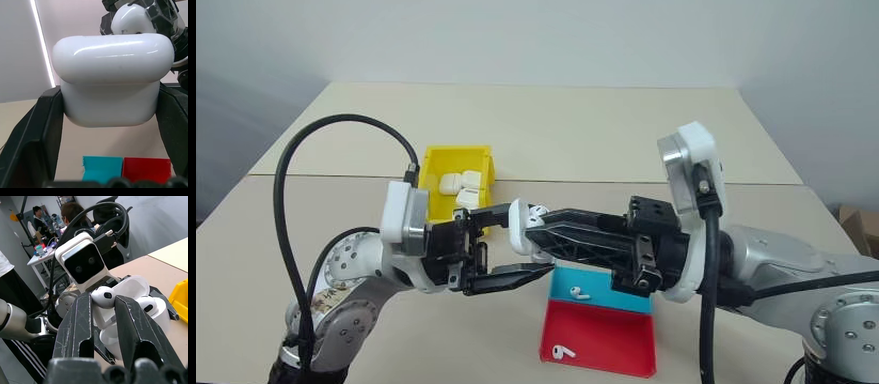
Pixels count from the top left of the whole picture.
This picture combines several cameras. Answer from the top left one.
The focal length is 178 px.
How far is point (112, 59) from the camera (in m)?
0.070
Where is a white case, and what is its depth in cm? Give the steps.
Position in the image: (113, 79)
Opposite edges: (60, 82), (160, 79)
Apparent size = √((160 − 60)² + (82 − 79)²) = 100 px
Real size ≈ 4.5 cm
Depth = focal length × real size ÷ apparent size = 178 × 4.5 ÷ 100 = 8.0 cm
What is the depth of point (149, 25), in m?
0.099
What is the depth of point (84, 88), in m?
0.085
